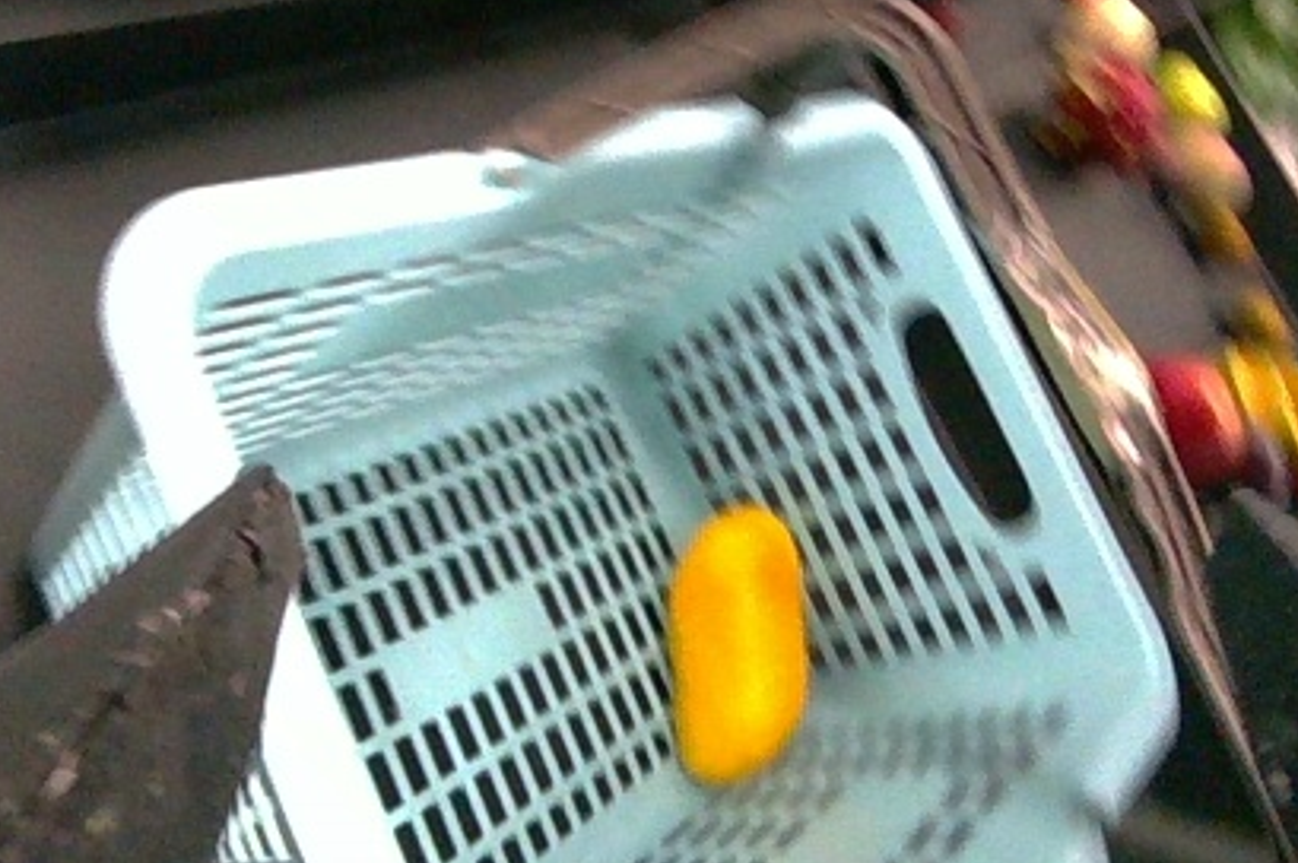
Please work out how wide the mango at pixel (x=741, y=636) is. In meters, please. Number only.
0.066
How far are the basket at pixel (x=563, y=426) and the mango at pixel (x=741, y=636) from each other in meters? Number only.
0.127
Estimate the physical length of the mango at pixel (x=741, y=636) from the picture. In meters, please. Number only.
0.123
